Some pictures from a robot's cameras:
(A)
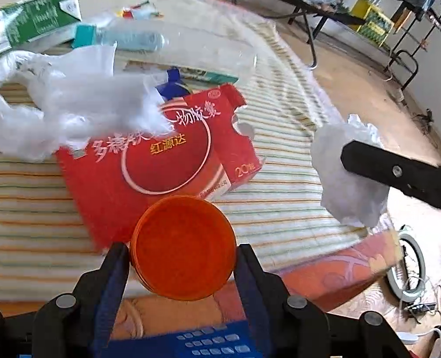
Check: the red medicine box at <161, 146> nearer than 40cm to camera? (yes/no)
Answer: Yes
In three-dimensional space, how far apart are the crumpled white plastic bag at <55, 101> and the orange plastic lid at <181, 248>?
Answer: About 11.4cm, straight-line.
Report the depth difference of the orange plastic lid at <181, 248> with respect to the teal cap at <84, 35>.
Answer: Depth difference is -7.2cm.
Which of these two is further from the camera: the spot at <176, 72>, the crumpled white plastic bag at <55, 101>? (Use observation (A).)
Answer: It would be the spot at <176, 72>.
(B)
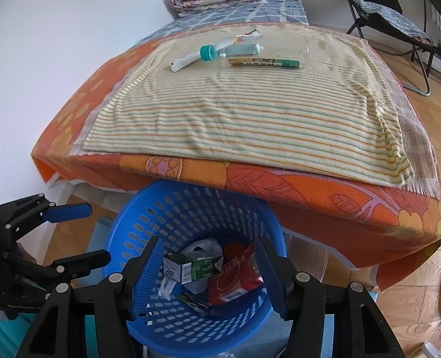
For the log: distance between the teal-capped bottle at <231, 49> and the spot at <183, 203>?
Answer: 30.8cm or so.
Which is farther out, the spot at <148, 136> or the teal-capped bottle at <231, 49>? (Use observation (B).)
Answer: The teal-capped bottle at <231, 49> is farther.
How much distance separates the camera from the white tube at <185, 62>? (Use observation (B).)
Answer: Close to 33.3cm.
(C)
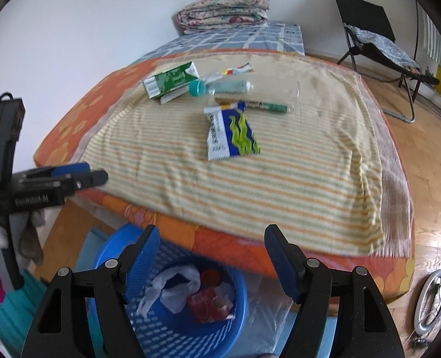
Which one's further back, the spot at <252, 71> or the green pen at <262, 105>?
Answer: That would be the spot at <252, 71>.
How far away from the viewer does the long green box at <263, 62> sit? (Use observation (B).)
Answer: 27.0cm.
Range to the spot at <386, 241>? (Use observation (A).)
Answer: That's 30.4cm.
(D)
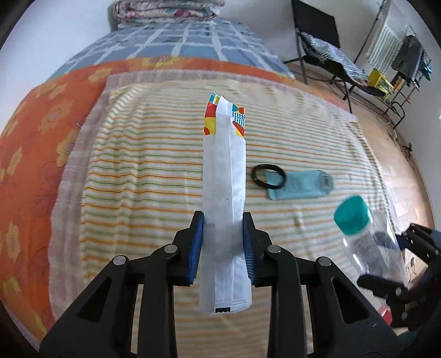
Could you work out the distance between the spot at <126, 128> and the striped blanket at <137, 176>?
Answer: Close to 7.5cm.
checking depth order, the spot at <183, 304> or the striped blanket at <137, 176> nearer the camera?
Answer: The spot at <183, 304> is closer.
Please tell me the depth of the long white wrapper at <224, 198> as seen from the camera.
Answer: 11.4cm.
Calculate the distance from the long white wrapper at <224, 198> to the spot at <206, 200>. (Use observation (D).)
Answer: Close to 1.3cm.
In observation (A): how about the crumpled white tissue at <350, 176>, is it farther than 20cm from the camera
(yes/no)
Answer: No
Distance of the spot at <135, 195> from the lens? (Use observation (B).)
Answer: The spot at <135, 195> sits about 27.4cm away.
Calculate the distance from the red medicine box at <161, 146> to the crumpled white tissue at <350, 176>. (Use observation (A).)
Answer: Around 11.9cm.
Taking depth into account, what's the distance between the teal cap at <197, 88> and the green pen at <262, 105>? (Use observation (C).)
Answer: Straight line: 11.6cm.
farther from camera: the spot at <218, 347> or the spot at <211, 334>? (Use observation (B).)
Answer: The spot at <211, 334>.
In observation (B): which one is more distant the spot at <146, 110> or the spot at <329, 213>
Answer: That's the spot at <146, 110>.
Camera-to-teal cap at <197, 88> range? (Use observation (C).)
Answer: Around 28.1cm.
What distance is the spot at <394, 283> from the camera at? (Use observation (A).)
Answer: 66.8cm or so.
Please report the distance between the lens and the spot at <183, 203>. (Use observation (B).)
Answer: Somewhere near 32.5cm.
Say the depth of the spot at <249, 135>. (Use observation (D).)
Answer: I'd estimate 22.6cm.
